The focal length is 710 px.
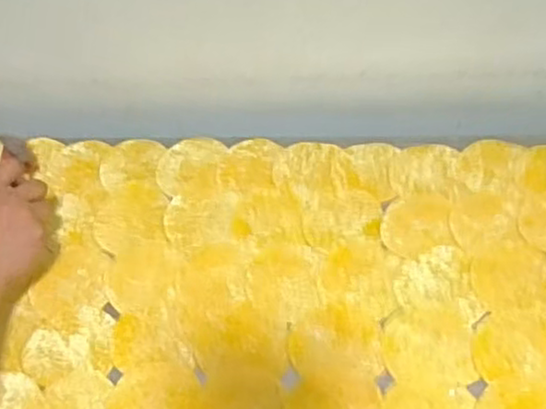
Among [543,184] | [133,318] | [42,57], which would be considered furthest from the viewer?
[42,57]

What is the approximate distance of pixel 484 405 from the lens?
580 mm

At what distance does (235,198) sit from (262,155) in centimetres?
6.3

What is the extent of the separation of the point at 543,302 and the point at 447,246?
0.098 m

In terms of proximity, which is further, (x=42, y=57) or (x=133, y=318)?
(x=42, y=57)

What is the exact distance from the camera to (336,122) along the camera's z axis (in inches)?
31.78

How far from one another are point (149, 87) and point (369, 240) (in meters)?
0.304

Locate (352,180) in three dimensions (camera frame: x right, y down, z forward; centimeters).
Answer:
(8.2, -2.5, 73.8)

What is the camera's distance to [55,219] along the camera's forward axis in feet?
2.380

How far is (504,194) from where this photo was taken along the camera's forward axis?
717 millimetres

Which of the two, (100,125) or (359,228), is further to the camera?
(100,125)

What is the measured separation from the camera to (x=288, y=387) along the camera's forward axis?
0.600 meters

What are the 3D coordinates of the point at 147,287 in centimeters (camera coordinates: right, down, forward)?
(-12.0, 7.9, 67.2)

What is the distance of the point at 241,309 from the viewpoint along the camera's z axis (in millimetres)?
653

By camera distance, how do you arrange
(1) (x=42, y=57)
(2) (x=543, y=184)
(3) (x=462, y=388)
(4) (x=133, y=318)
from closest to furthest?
(3) (x=462, y=388)
(4) (x=133, y=318)
(2) (x=543, y=184)
(1) (x=42, y=57)

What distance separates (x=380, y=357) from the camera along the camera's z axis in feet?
2.010

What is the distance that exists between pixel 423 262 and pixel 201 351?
0.222 metres

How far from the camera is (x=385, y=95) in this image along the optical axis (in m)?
0.794

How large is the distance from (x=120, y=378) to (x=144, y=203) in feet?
0.637

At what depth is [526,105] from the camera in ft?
2.602

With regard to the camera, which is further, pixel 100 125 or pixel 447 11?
pixel 100 125

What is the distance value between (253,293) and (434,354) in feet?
0.561

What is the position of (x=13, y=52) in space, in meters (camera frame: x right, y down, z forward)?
(-0.297, -0.175, 0.808)
